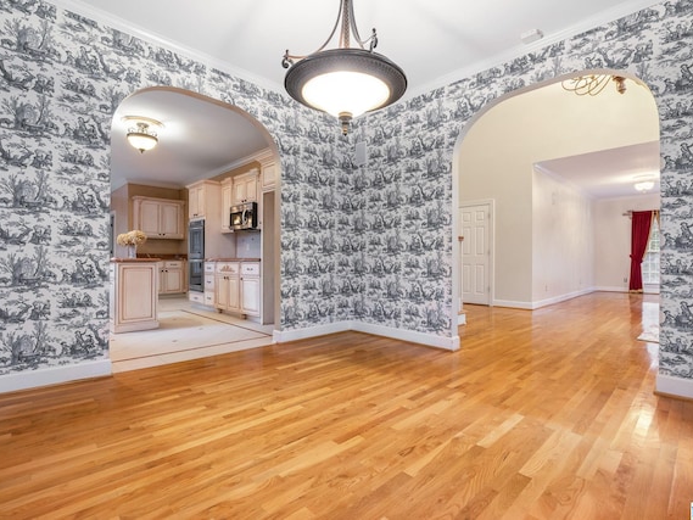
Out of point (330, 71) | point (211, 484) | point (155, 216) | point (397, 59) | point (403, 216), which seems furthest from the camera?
point (155, 216)

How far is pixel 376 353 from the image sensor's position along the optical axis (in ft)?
11.7

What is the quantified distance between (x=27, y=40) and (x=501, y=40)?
3.79 m

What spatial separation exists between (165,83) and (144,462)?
120 inches

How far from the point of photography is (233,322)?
5325mm

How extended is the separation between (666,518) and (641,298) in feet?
28.9

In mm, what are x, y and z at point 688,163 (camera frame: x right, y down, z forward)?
(2381, -669, 2437)

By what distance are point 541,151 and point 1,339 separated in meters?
7.68

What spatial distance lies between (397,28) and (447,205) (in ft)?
5.64

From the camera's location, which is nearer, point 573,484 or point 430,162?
point 573,484

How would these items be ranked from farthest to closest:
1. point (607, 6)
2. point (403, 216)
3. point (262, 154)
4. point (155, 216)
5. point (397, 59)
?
point (155, 216), point (262, 154), point (403, 216), point (397, 59), point (607, 6)

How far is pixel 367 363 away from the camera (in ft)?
10.7

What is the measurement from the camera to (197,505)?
1.37 m

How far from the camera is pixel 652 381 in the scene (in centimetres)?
274

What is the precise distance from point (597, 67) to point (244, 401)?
3.74 metres

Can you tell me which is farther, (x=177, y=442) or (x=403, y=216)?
(x=403, y=216)

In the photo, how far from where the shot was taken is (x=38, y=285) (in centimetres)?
261

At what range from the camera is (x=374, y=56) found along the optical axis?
5.77 ft

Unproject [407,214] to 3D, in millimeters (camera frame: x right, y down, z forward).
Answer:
(717, -528, 4115)

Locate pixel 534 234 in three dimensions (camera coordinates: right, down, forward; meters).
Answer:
(3.54, -0.48, 6.61)

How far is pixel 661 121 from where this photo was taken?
2.55m

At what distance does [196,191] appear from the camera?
741cm

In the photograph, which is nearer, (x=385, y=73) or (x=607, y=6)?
(x=385, y=73)
